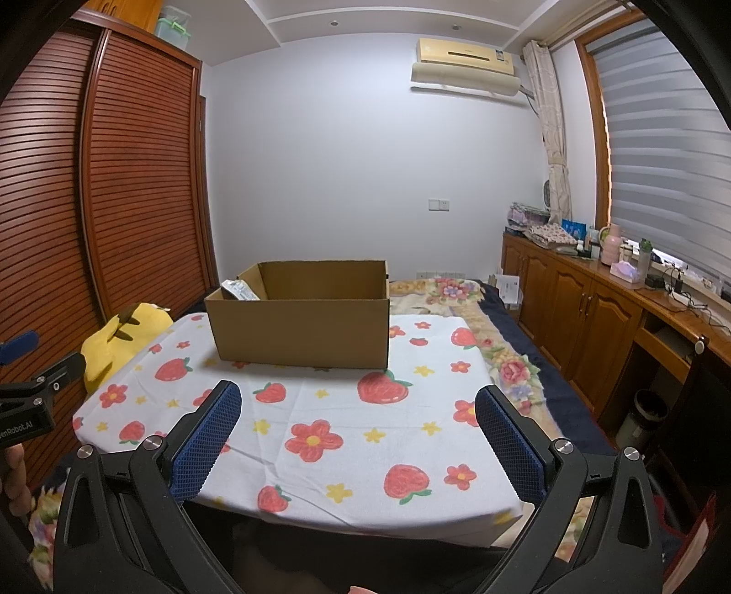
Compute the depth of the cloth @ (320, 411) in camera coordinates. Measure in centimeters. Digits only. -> 37
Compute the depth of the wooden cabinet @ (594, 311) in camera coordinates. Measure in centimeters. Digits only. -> 105
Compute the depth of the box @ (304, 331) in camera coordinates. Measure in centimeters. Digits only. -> 43
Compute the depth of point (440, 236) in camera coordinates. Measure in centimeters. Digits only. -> 224
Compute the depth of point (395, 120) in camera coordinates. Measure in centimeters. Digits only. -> 188
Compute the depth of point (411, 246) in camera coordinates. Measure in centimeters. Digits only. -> 229
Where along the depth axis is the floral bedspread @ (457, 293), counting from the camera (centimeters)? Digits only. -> 146
